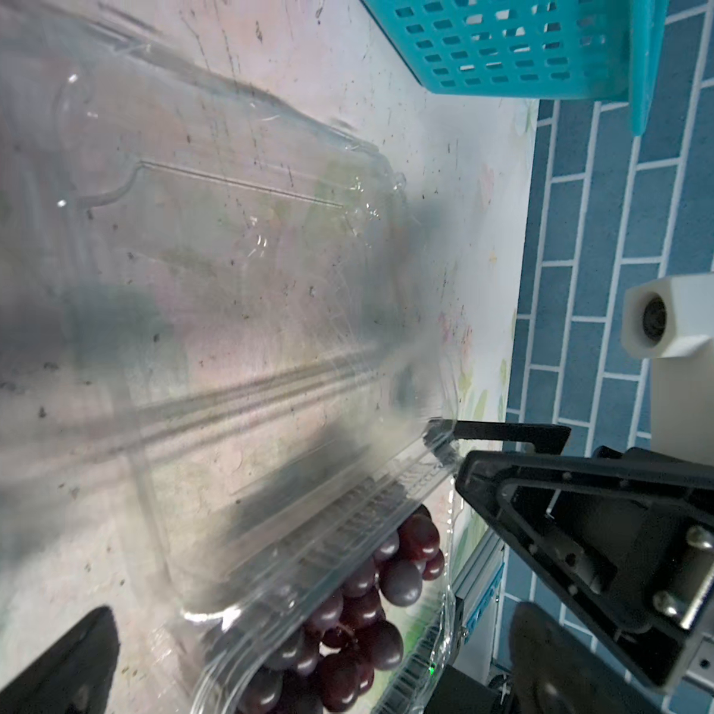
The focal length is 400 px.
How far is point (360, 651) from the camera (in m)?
0.181
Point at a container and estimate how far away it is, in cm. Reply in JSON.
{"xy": [94, 266], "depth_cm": 10.9}
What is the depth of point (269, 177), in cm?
15.2
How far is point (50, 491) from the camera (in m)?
0.109
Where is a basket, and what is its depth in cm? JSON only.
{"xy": [510, 48], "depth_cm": 17.2}
